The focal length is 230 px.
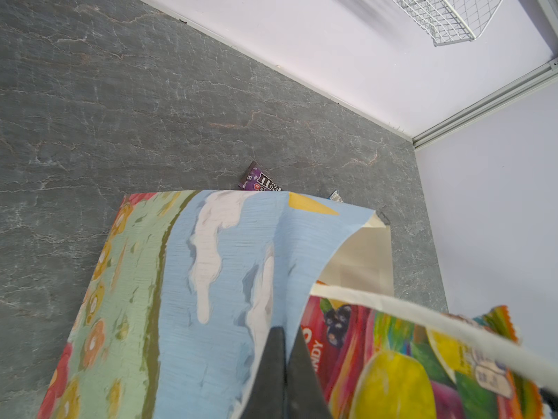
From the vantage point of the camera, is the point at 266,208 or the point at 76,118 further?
the point at 76,118

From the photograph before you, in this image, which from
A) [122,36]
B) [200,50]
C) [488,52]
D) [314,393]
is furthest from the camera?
[488,52]

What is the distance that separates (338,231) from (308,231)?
0.015 metres

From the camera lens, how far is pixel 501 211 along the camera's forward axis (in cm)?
62.7

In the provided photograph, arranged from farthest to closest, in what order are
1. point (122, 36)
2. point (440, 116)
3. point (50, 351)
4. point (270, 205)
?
point (440, 116) > point (122, 36) > point (50, 351) > point (270, 205)

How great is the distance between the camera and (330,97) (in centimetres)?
62.8

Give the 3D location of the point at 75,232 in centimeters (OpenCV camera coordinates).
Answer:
(-24.2, 2.6, 28.0)

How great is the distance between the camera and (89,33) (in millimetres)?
347

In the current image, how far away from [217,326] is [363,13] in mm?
597

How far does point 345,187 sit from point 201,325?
50.0 cm

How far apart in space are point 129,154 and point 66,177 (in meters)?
0.075

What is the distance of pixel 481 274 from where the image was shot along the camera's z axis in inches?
25.10

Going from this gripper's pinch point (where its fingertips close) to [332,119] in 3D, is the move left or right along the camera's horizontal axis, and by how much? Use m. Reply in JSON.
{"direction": "right", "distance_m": 0.139}

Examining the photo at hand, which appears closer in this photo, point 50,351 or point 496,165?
point 50,351

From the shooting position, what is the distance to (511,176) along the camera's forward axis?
623 mm

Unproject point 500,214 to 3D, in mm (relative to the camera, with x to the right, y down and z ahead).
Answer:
(593, 13, 627)

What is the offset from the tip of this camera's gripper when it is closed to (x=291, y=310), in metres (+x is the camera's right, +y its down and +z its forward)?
(0.004, -0.016, -0.011)

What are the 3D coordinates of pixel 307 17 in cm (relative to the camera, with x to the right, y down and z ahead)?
(5.8, -36.9, 47.9)

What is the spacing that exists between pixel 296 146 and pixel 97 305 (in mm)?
422

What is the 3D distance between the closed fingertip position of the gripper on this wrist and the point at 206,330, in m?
0.036

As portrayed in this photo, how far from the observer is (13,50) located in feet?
0.966

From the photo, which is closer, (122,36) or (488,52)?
(122,36)

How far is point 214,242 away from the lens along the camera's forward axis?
0.419 feet

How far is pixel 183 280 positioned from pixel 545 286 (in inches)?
31.25

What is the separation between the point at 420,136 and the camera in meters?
0.832

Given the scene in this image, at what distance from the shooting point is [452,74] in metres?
0.616

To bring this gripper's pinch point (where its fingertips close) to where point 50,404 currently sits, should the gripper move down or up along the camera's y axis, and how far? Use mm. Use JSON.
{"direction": "down", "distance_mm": 105}
